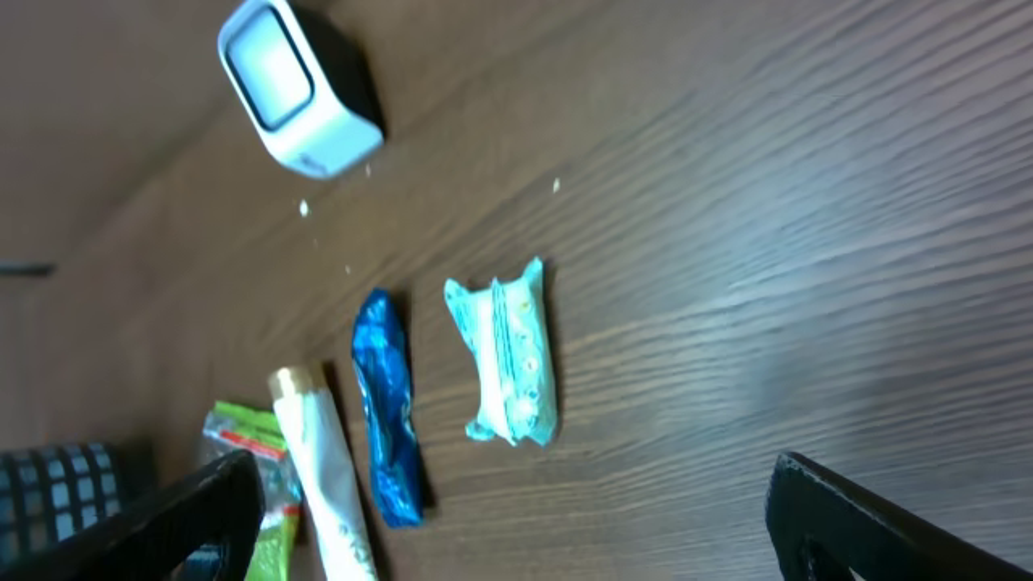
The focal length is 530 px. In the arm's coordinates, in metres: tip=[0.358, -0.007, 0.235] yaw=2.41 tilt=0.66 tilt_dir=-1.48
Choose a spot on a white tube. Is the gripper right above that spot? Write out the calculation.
White tube: at (302, 401)
Going straight down, the gripper lands at: (722, 349)
Offset right in the picture ≈ -0.331 m
Offset up in the picture ≈ -0.061 m
Picture right, in the arm's axes = (cos(yaw), sin(yaw)) = (cos(2.41), sin(2.41)) = (-0.744, 0.668)
Picture up, in the arm's axes = (-sin(yaw), cos(yaw)) = (-0.668, -0.744)
Move = offset right × picture right + offset up × picture up = -0.331 × (-0.744, 0.668) + (-0.061) × (-0.668, -0.744) = (0.287, -0.176) m
Goal = tip + move = (0.358, -0.007) + (0.287, -0.176) = (0.645, -0.183) m
Distance to move = √(0.287² + (-0.176)²) = 0.337 m
Lined up (within 0.02 m)? 0.337 ≥ 0.02, so no
